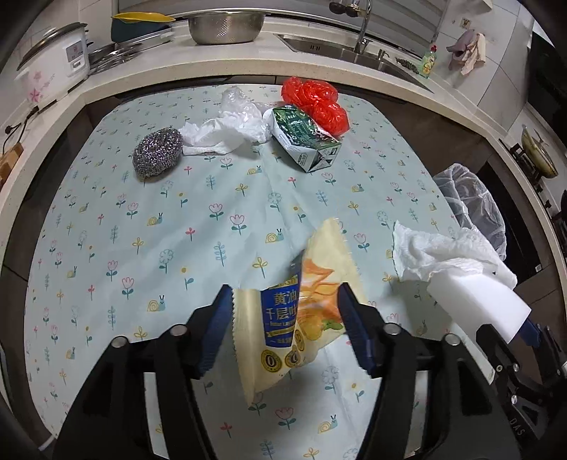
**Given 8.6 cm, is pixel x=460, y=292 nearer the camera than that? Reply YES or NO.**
NO

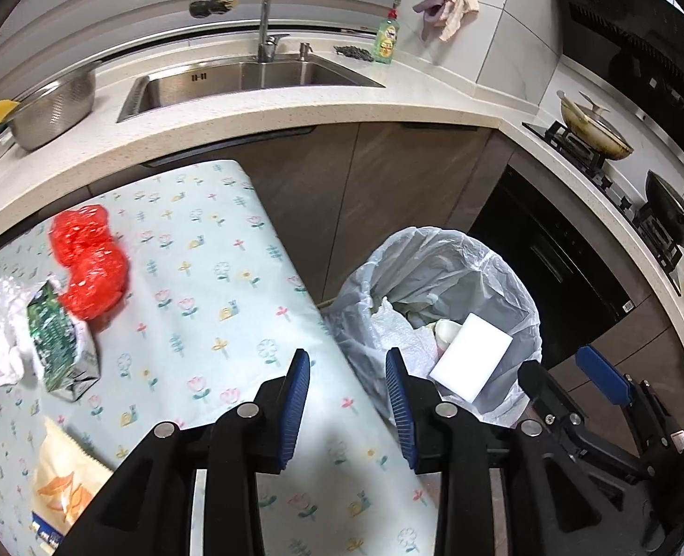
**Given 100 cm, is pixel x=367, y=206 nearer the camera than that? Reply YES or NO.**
YES

